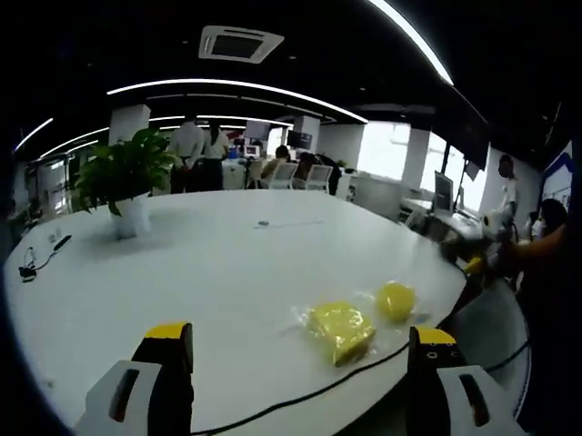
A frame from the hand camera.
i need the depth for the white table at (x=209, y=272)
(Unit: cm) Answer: approx. 36.8 centimeters
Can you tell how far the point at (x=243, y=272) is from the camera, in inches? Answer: approx. 15.6 inches
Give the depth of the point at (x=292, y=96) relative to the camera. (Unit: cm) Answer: approx. 423.6 centimeters
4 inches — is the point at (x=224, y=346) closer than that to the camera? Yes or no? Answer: no
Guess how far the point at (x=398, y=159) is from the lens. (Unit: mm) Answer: approx. 4447 millimeters
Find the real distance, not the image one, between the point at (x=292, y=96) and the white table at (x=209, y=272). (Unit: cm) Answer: approx. 552.0 centimeters
